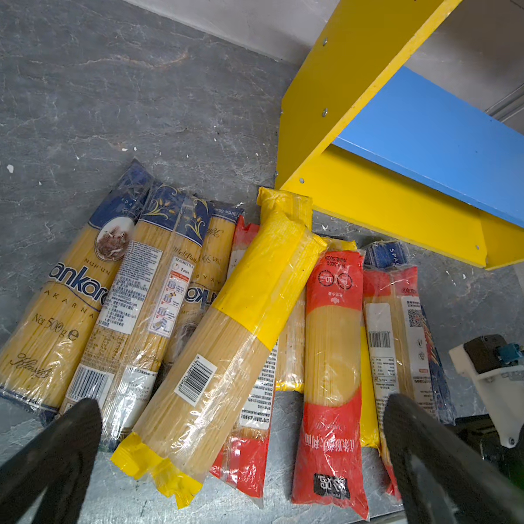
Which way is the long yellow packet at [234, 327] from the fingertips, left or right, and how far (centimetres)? 0.7 cm to the left
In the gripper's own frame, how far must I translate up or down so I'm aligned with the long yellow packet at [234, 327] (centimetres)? 11.8 cm down
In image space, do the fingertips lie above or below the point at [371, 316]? below
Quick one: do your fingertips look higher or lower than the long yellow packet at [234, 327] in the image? lower
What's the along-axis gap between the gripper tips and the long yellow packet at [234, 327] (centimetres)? about 17.7 cm
